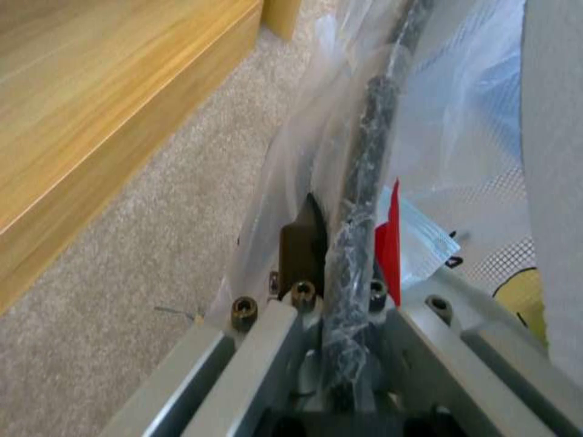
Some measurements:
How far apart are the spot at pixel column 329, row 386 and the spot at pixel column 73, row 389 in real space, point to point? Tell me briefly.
Somewhere around 15.3 in.
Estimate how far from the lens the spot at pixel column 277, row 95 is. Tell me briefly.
Around 27.4 in.
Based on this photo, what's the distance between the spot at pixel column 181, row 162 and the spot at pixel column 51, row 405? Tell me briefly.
The distance is about 12.2 in.
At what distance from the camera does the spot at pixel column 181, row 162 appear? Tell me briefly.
It's 20.5 in away.
